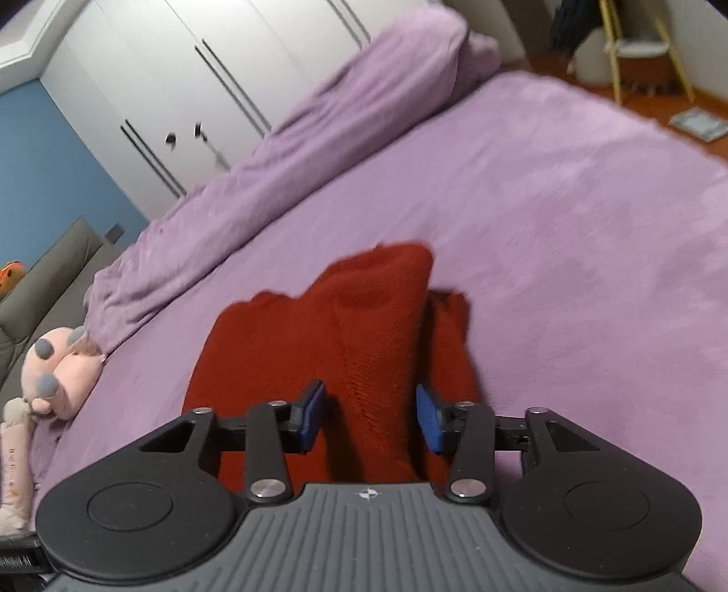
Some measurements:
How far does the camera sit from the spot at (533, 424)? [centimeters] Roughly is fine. I'd estimate 8 cm.
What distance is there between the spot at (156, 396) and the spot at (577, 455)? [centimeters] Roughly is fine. approx 54 cm
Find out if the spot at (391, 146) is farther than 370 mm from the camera Yes.
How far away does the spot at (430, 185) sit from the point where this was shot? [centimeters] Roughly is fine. Depth: 37 cm.
